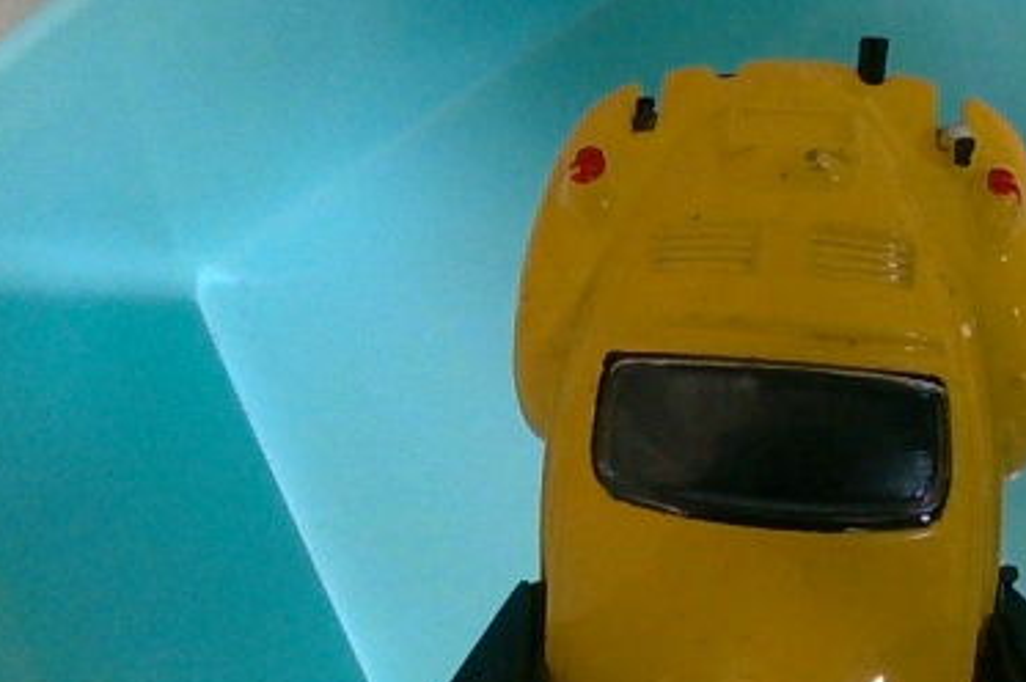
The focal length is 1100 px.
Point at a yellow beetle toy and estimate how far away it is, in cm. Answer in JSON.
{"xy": [779, 515], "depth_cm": 8.1}
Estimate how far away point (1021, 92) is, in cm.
23.3
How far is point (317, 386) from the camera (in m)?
0.29
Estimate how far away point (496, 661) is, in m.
0.08
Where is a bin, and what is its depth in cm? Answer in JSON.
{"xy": [12, 488], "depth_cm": 21.5}
